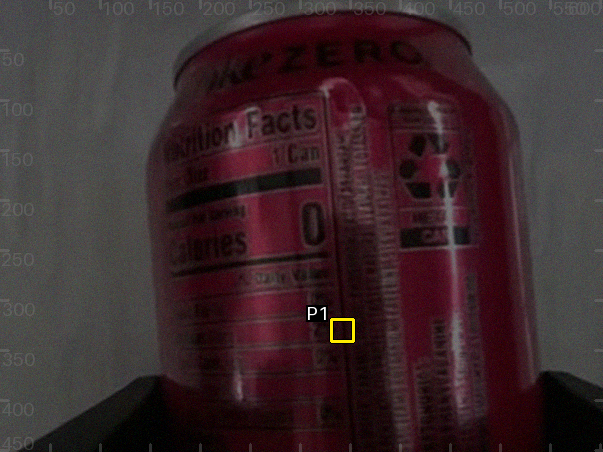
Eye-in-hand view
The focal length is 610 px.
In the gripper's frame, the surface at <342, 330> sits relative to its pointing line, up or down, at 1.0 inches up.
